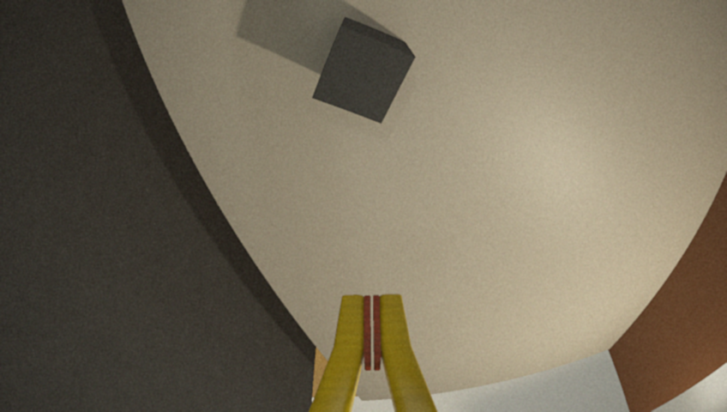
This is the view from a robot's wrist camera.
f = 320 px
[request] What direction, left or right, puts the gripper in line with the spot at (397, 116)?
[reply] right
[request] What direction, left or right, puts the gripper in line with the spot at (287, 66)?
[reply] left
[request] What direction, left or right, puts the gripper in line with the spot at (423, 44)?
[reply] right
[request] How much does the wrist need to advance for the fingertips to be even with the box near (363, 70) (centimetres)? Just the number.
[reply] 23
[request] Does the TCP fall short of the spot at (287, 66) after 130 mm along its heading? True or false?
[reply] True
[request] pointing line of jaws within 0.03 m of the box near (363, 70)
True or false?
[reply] True
